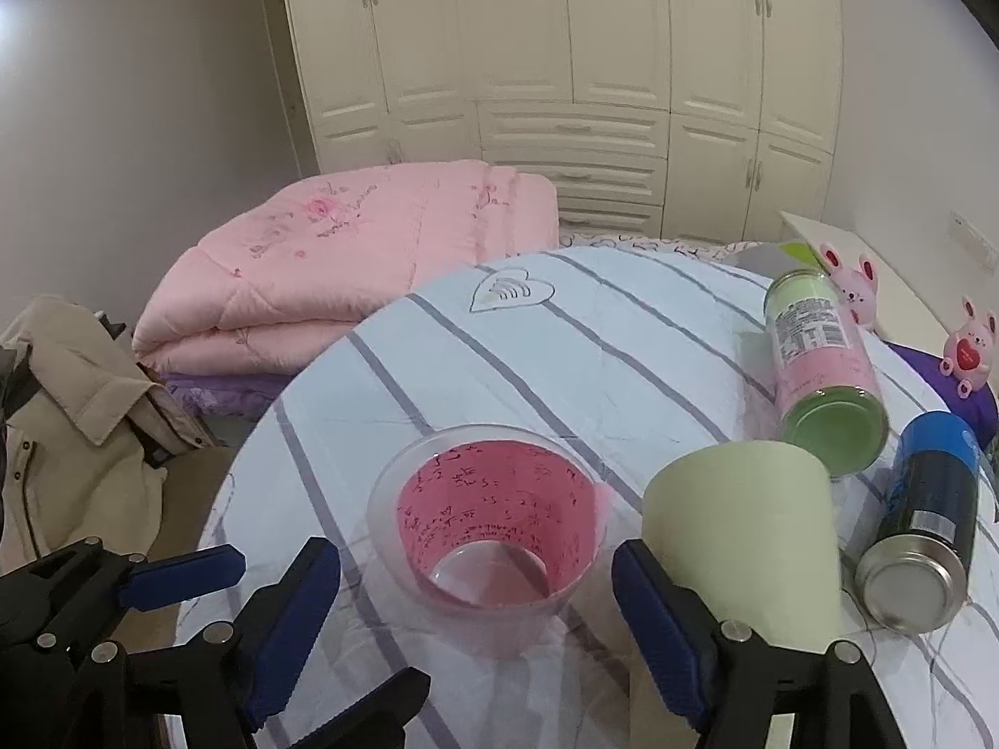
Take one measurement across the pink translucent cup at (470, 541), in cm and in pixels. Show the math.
Actual size ≈ 6.6 cm
Edge pixels: (422, 608), (546, 438)
Size in pixels = √((546 − 422)² + (608 − 438)²) = 210 px
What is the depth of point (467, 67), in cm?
130.0
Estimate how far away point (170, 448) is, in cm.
64.2
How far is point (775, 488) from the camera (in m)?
0.109
